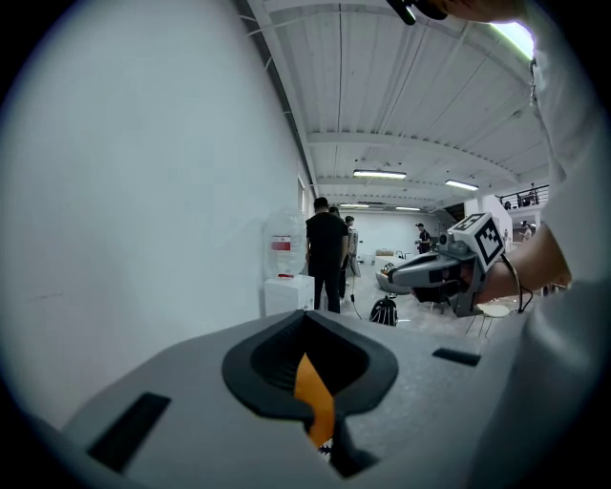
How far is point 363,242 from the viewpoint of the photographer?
199.06 inches

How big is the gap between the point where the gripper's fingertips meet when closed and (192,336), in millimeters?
684

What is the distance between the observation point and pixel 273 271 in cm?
110.9

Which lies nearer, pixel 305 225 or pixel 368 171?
pixel 305 225

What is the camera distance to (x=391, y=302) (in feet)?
5.24

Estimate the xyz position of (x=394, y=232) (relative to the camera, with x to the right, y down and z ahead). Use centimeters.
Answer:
(348.8, -33.0, 486.4)

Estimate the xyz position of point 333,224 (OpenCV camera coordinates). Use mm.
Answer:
(401, -211, 1802)

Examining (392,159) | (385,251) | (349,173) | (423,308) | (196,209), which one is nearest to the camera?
(196,209)

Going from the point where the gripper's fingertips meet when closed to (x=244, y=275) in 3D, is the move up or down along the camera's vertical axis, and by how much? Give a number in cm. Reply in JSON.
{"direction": "down", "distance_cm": 17.8}

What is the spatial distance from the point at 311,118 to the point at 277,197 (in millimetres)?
1579

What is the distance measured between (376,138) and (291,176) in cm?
167.1

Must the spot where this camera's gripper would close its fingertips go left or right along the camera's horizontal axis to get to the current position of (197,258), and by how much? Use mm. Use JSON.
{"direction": "left", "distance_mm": 460}

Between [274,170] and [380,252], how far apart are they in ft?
15.95

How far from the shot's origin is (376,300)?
256.8cm

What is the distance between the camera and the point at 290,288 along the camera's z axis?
96.0 centimetres

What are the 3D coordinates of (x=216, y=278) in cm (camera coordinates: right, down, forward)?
(-43.2, 18.7, 64.6)

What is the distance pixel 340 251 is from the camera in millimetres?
1839

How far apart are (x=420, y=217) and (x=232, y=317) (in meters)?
6.53

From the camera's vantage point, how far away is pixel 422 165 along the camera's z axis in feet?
9.18

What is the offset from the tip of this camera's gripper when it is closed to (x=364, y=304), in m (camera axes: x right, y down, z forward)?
(1.159, 1.137, 2.347)

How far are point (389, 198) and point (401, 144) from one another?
302.2cm

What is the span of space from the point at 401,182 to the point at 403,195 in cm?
71.9

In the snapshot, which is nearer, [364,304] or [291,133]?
[291,133]

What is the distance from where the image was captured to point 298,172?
2.66 m

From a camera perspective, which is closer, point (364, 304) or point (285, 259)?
point (285, 259)

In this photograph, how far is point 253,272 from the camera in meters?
1.03

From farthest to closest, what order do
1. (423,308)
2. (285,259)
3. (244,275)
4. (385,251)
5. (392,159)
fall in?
(385,251) → (392,159) → (423,308) → (285,259) → (244,275)
